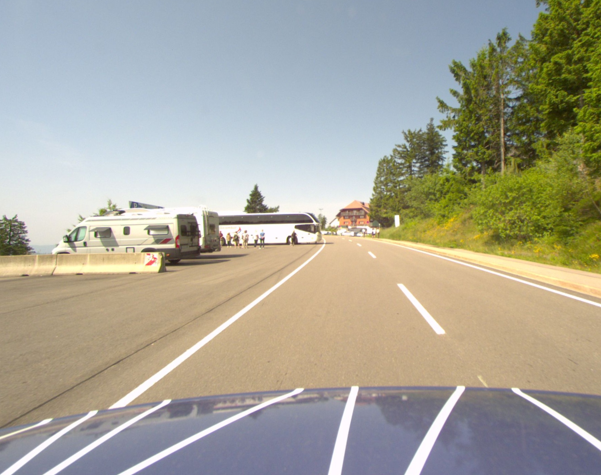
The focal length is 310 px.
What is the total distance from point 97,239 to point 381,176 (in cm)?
6557

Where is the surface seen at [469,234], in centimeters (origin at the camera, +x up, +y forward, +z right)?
(21, 2207, 1300)

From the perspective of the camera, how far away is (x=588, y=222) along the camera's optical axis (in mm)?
12582

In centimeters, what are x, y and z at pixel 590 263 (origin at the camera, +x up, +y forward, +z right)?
(-96, 981, 1066)

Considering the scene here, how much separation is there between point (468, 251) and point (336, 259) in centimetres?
884

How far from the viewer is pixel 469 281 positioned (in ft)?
28.3

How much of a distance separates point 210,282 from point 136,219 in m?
7.09

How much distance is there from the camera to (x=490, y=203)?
16033 millimetres

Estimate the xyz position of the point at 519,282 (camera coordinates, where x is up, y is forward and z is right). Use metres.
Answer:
(-1.32, 8.17, 6.42)

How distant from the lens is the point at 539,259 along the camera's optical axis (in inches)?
497

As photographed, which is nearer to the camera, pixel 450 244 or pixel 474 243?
pixel 474 243

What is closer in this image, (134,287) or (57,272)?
(134,287)

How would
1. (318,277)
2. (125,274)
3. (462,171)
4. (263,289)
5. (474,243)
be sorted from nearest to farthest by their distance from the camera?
(263,289) → (318,277) → (125,274) → (474,243) → (462,171)

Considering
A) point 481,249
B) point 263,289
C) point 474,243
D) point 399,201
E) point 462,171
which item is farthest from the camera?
point 399,201

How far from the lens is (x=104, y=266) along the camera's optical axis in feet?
45.7

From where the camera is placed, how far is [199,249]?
1747cm

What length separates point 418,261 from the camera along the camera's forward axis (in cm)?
1421

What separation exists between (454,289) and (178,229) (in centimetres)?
1263

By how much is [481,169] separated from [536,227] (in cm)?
1842

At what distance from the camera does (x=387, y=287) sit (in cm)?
844

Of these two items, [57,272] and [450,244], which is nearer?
[57,272]

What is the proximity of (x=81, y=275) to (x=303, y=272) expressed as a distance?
8.55 metres

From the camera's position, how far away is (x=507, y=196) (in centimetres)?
1568
